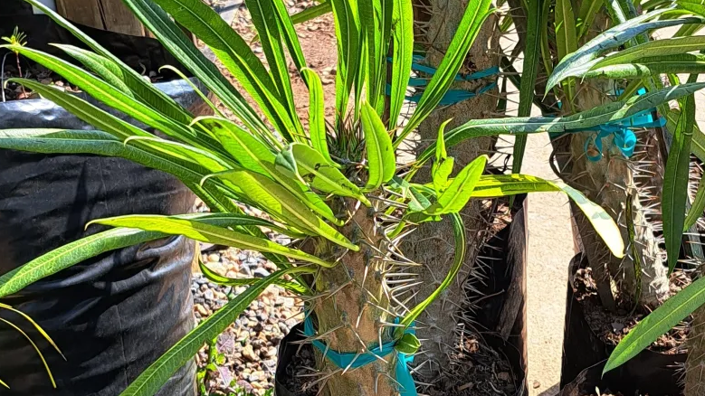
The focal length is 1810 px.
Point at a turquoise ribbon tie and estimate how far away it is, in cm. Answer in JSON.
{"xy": [375, 357], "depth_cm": 121.0}
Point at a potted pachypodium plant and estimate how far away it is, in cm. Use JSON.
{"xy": [348, 277], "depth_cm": 118.2}
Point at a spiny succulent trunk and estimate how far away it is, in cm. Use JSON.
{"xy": [489, 102], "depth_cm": 146.0}
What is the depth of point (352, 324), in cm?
119.8
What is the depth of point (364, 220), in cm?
117.1
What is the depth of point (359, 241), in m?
1.175
